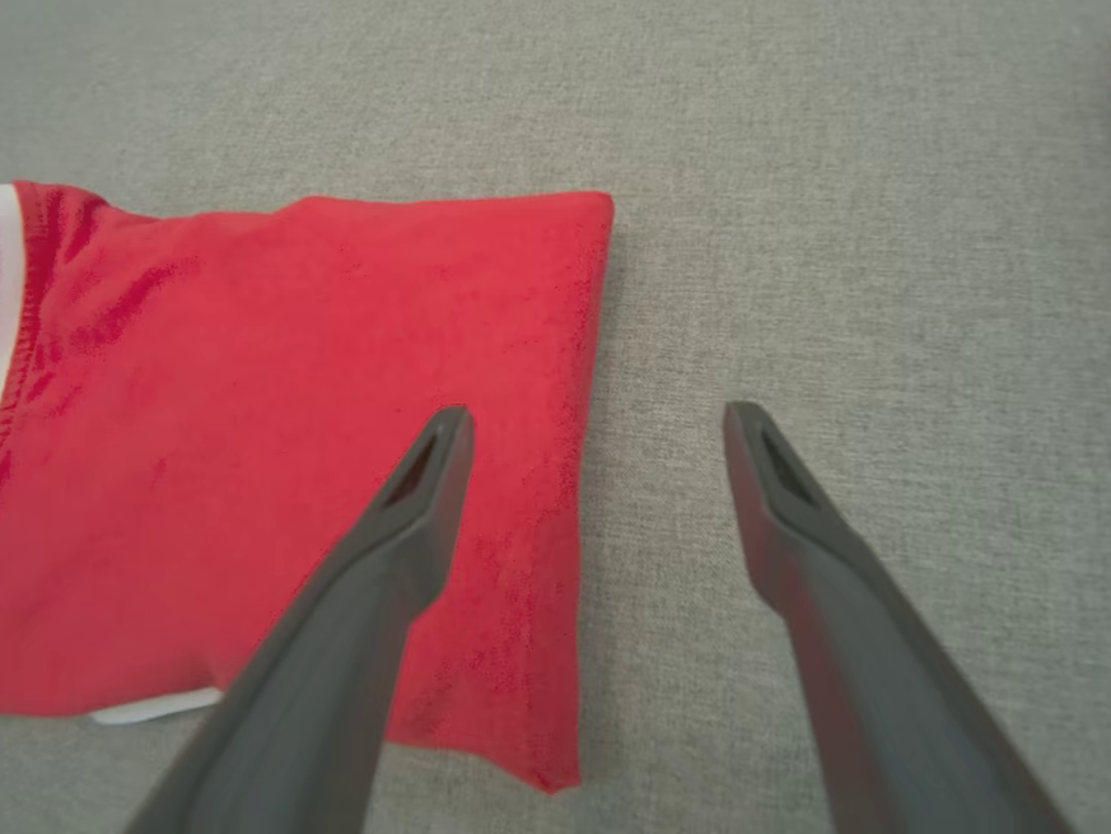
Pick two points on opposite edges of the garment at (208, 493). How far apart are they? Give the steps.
True size ~ 14.4 cm
Endpoints: (196, 694), (225, 213)
Apparent size = sqrt((225 - 196)**2 + (694 - 213)**2) = 482 px
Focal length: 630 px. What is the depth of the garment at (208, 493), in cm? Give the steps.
Depth = focal length * true size / apparent size = 630 * 14.4 / 482 = 18.8 cm
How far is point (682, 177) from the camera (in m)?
0.208
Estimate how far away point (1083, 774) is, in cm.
12.8
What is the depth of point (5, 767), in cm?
18.4
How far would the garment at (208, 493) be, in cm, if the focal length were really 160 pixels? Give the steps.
Depth = focal length * true size / apparent size = 160 * 14.4 / 482 = 4.8 cm
